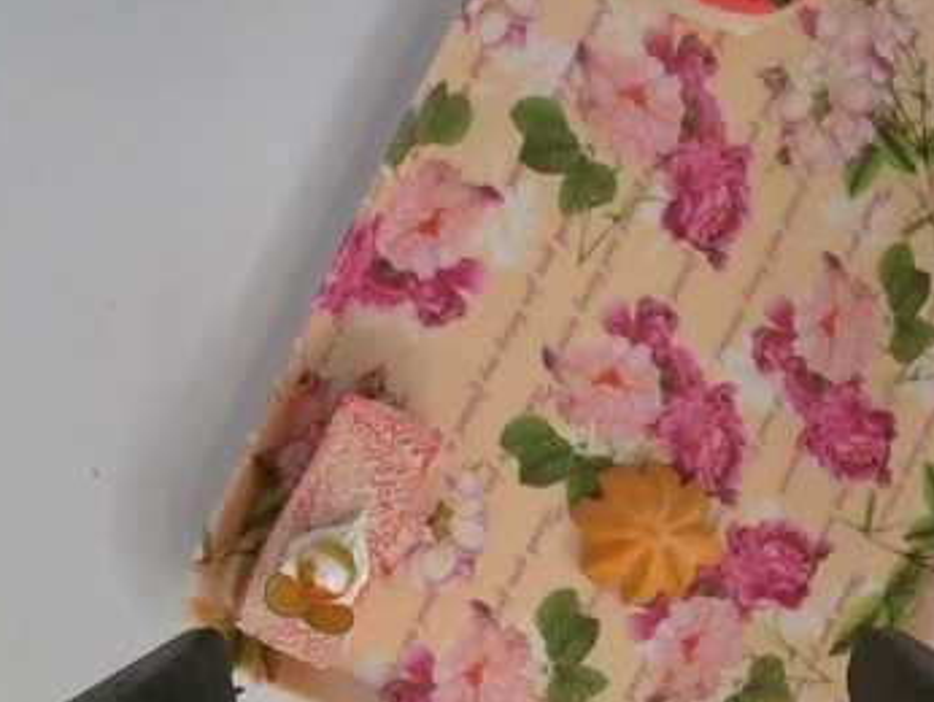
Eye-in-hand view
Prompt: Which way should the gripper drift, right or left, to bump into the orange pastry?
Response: right

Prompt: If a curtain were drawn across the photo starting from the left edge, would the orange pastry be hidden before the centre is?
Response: no

